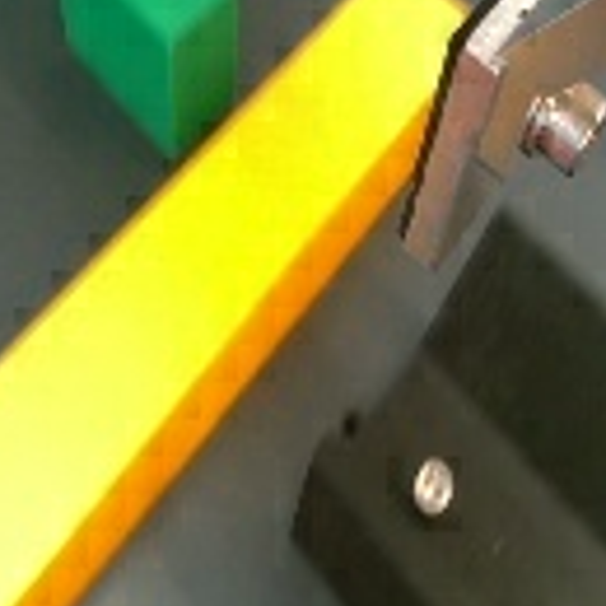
### Determine the distance from the spot at <412, 501> to the spot at <86, 118>. Answer in centimetres. A rough figure will do. Use a full sentence.
The distance separating the spot at <412, 501> and the spot at <86, 118> is roughly 15 centimetres.

### So which is further, the spot at <538, 431> or the spot at <571, 207>? Use a full sentence.
Checking the spot at <538, 431> against the spot at <571, 207>, the farther from the camera turns out to be the spot at <571, 207>.

### How much distance separates the camera from the spot at <11, 202>? Answer in centimetres. A rough figure will do. Use a full sentence.
The range from the camera to the spot at <11, 202> is 23 centimetres.

### Which object, the spot at <86, 118> or the spot at <412, 501>, has more distance to the camera? Use a full sentence.
Depth comparison of the spot at <86, 118> and the spot at <412, 501>: the farther is the spot at <86, 118>.

### dist the spot at <403, 426> to the spot at <11, 202>? Answer in centimetres. A rough figure will do. Use a full sentence.
Between the spot at <403, 426> and the spot at <11, 202>, the distance is 14 centimetres.

### So how far away from us is the spot at <403, 426> in this picture? Answer in centimetres. A rough figure will do. Use a full sentence.
From the viewpoint of this photo, the spot at <403, 426> is 22 centimetres away.

### Please estimate how far the spot at <538, 431> lies from the spot at <571, 207>. Answer in centimetres. A rough figure will do. Use a full sentence.
Taking depth into account, the spot at <538, 431> and the spot at <571, 207> are 8 centimetres apart.

